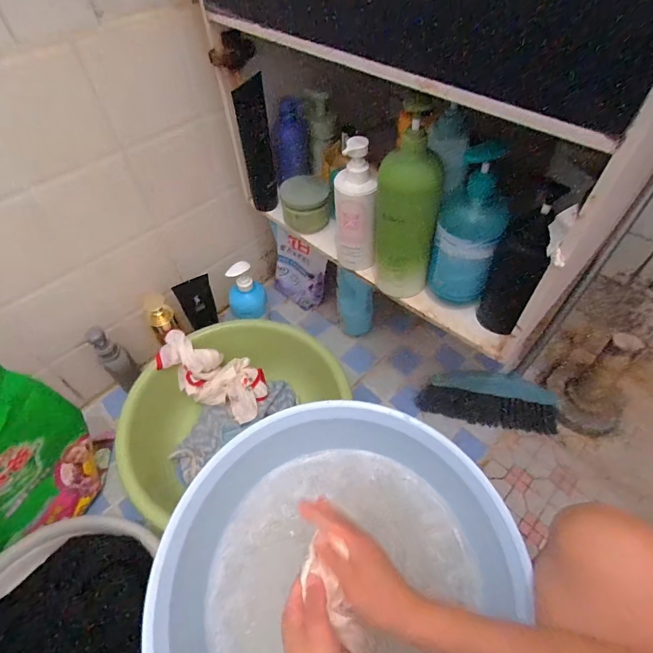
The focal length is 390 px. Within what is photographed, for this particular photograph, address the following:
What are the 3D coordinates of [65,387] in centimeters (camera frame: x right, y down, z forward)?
(-55.1, 12.7, 81.5)

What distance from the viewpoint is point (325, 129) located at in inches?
28.89

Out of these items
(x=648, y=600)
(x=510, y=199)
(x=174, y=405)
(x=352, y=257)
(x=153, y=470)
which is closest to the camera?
(x=648, y=600)

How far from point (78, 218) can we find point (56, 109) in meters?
0.181

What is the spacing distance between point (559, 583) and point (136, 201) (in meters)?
0.832

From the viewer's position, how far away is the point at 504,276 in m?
0.506

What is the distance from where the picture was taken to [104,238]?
742 millimetres

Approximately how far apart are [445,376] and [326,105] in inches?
23.91

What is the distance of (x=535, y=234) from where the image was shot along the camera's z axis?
0.448 metres

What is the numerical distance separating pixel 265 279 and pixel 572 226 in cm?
83.8

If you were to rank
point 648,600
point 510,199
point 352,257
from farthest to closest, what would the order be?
point 352,257 → point 510,199 → point 648,600

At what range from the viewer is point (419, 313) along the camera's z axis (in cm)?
59.3

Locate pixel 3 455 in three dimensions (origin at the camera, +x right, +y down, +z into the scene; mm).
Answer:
(-461, 185, 552)

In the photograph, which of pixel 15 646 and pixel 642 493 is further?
pixel 642 493

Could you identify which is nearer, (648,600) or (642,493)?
(648,600)

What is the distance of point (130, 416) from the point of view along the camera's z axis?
27.94 inches

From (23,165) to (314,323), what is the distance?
0.669 meters

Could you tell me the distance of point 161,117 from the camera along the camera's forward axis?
674mm

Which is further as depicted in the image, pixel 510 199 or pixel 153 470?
pixel 153 470

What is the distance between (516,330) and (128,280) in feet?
2.430

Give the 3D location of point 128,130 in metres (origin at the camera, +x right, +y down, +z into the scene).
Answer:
(-0.332, -0.327, 0.647)

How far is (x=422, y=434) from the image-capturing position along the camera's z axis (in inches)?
19.72

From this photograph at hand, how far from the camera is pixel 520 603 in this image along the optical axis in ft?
1.327
